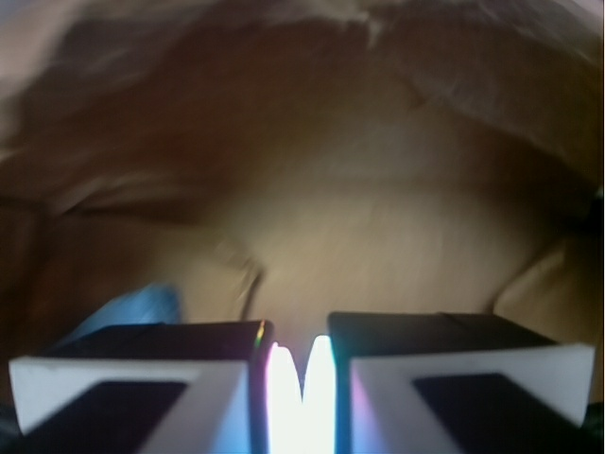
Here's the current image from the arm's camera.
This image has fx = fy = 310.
Operator: Depth check: which is nearer the camera, the spot at pixel column 473, row 93 or the spot at pixel column 457, row 239?
Robot: spot at pixel column 473, row 93
Operator: Give me the range from the camera to the spot at pixel column 444, row 36. Give it in inches. Digits only.
Robot: 2.6
Operator: Which is the far one, the spot at pixel column 302, row 262 or the spot at pixel column 544, row 100?
Robot: spot at pixel column 302, row 262
Operator: Estimate how far from the lens the spot at pixel column 128, row 281 is. Give it in inches. Digits only.
Robot: 5.6
Operator: How far back from the lens is the spot at pixel column 322, row 143? Give it in inches. Digits only.
Robot: 4.7
Operator: I'm wondering how far the spot at pixel column 444, row 36 is from the spot at pixel column 544, row 100. Give it in inches. Digits only.
Robot: 1.1
